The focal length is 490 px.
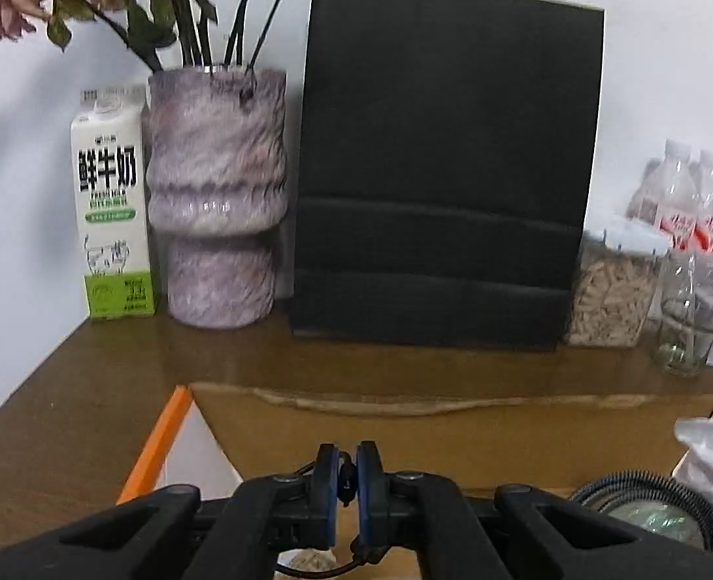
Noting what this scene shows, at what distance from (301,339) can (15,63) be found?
500mm

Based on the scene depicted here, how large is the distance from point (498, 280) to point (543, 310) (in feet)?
0.177

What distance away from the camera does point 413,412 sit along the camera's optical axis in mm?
240

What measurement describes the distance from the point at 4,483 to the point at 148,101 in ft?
1.157

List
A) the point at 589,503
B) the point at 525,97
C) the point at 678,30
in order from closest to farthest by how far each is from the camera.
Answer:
1. the point at 589,503
2. the point at 525,97
3. the point at 678,30

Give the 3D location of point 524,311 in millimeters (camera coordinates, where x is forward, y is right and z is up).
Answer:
(432, 155, -18)

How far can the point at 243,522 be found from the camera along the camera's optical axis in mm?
77

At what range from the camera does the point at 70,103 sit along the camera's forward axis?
0.473 meters

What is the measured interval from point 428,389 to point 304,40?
1.178 ft

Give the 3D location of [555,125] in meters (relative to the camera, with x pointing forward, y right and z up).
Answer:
(0.373, 0.168, 0.142)

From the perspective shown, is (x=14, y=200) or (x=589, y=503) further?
(x=14, y=200)

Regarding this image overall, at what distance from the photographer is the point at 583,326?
45.0 centimetres

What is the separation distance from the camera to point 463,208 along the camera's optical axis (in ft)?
1.335

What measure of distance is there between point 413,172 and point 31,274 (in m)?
0.509

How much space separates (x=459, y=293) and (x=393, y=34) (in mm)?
232

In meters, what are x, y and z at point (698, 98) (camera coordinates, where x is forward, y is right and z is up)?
(0.455, 0.416, 0.244)

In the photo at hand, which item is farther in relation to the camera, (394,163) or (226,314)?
(226,314)

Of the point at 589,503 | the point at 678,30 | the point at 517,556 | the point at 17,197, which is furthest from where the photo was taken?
the point at 17,197

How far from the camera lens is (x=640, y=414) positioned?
0.802 ft

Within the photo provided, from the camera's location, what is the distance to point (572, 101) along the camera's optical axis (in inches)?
14.31

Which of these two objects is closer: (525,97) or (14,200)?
(525,97)

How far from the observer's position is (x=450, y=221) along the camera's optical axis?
41.1 centimetres

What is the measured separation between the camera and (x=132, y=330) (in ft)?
1.438
